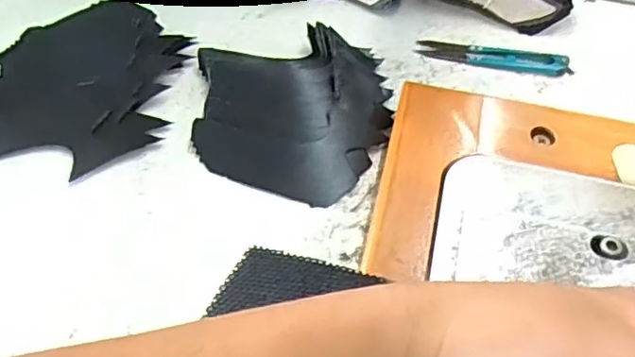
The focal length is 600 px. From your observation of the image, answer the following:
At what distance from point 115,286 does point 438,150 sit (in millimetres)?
181

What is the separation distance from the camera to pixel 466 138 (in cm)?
33.2

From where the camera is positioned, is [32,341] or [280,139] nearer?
[32,341]

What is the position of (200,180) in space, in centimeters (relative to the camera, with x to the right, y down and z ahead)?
(-6.5, 0.1, 33.6)

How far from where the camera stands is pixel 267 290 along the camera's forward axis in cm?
23.2

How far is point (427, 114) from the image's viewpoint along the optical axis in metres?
0.342

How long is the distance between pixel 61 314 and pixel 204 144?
12.0cm

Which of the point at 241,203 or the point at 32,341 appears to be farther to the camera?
the point at 241,203

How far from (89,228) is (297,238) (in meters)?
0.108

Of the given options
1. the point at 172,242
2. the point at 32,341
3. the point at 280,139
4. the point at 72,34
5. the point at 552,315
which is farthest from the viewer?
the point at 72,34

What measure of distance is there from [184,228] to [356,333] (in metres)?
0.178

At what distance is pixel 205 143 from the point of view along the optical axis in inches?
13.72

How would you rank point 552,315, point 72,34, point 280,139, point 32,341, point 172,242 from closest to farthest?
1. point 552,315
2. point 32,341
3. point 172,242
4. point 280,139
5. point 72,34

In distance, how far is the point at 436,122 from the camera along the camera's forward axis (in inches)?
13.33

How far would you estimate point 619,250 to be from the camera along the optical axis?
280 millimetres

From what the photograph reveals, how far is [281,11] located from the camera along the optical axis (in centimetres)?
45.4

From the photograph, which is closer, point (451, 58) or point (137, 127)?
point (137, 127)

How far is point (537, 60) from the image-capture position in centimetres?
41.8

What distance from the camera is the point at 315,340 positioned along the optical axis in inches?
6.07

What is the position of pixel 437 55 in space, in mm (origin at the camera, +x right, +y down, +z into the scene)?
(85, -87, 424)

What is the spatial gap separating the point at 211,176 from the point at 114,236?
0.062 metres

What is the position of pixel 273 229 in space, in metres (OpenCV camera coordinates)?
(-0.023, 0.027, 0.317)

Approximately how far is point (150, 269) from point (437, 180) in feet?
0.506
